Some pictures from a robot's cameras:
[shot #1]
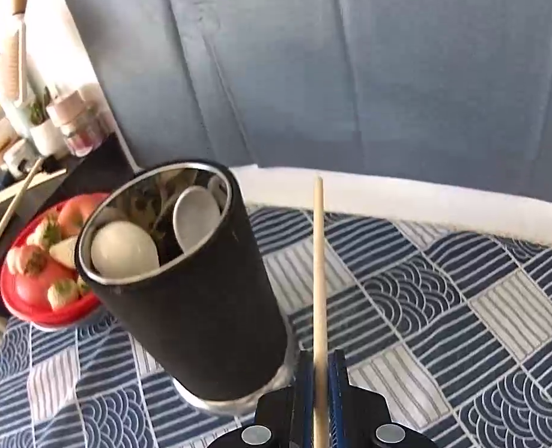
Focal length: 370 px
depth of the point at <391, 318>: 0.297 meters
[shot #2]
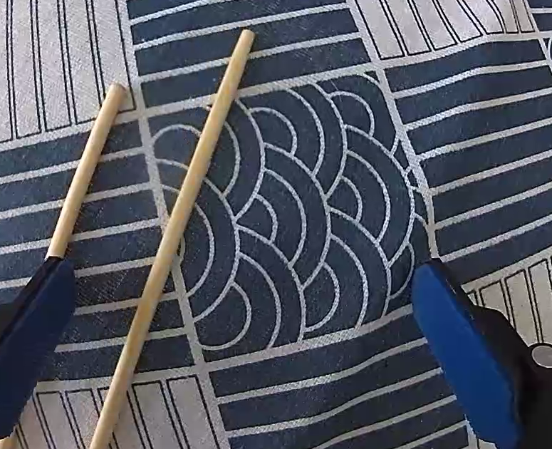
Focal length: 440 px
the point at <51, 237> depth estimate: 0.115 meters
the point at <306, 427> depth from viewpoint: 0.116 meters
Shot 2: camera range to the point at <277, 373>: 0.117 meters
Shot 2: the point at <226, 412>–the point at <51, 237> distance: 0.070 meters
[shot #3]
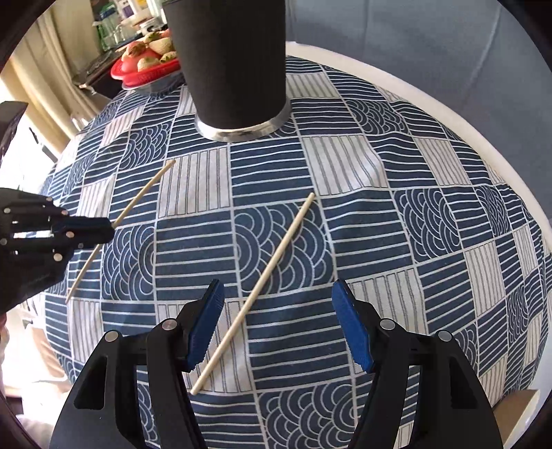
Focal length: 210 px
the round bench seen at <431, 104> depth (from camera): 0.239 meters
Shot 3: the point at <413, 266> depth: 0.152 meters
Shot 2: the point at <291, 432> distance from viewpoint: 0.115 meters
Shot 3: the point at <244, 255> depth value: 0.161 meters
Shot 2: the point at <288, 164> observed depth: 0.122 meters
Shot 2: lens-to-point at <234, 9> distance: 0.125 meters
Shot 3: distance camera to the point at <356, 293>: 0.147 meters
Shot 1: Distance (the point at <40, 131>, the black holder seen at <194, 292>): 0.517 meters
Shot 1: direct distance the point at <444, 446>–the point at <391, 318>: 0.120 meters
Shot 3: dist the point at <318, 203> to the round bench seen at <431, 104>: 0.306 meters
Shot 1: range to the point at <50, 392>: 0.304 meters
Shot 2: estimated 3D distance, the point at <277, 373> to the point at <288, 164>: 0.058 meters
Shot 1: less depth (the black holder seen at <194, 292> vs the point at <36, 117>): the black holder seen at <194, 292>
